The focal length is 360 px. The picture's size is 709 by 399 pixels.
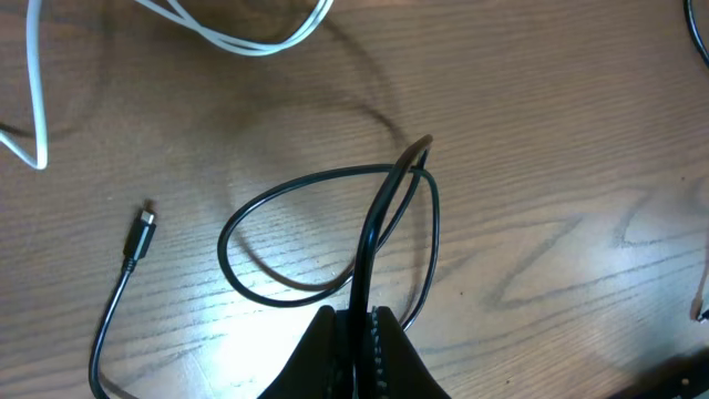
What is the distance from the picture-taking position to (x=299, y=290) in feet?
0.77

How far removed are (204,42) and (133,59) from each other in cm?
3.7

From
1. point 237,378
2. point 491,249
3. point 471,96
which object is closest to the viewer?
point 237,378

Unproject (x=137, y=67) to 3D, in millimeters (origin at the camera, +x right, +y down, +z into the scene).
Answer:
(-115, -70, 188)

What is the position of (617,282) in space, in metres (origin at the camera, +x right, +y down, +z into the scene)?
(0.242, 0.077, 0.332)

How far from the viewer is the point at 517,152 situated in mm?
275

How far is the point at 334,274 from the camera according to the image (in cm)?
24.0

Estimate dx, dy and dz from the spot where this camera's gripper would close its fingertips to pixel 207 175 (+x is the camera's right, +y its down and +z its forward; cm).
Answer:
(-8.5, -4.8, 11.1)

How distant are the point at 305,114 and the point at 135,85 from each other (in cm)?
9.1

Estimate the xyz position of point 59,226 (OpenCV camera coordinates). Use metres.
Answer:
(-0.156, 0.014, 0.186)

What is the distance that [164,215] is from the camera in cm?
20.2

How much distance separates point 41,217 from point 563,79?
354 millimetres

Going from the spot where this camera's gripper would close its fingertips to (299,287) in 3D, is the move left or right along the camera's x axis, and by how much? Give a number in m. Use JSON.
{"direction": "left", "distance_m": 0.036}

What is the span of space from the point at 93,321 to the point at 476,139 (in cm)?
26.6

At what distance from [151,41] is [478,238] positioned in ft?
0.81

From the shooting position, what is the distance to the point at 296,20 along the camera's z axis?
21.0 centimetres

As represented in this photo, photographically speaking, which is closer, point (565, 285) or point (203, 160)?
point (203, 160)

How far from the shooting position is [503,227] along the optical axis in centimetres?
28.0

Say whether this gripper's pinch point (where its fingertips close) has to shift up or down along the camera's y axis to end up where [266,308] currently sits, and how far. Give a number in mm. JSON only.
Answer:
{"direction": "down", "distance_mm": 35}

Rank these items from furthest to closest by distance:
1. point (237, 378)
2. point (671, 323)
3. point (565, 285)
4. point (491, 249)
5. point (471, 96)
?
point (671, 323) > point (565, 285) > point (491, 249) > point (471, 96) > point (237, 378)

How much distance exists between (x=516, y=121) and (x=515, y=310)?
0.503 ft

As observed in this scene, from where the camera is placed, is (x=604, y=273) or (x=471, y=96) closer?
(x=471, y=96)

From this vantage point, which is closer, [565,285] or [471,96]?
[471,96]

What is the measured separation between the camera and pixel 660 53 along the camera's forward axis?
1.019 feet

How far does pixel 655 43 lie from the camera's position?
307 mm

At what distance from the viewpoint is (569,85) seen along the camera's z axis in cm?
28.3

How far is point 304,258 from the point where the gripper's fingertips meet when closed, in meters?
0.14
